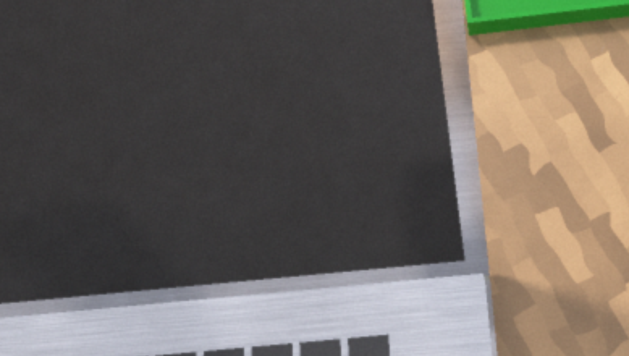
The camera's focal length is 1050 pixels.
**which one closer to camera, the spot at pixel x=173, y=49 or the spot at pixel x=65, y=292?**
the spot at pixel x=173, y=49

**Quick one: the spot at pixel x=287, y=355 or the spot at pixel x=371, y=109, which is farther out from the camera?**
the spot at pixel x=287, y=355

**i need the depth for the spot at pixel x=236, y=211
Measure in inches.**
15.5 in

**What's the distance to the spot at pixel x=89, y=62 from the camera position in inches?**
13.6 in

**Please report the distance between the lens and the spot at pixel x=265, y=217. Measure in inches.**
15.5 in

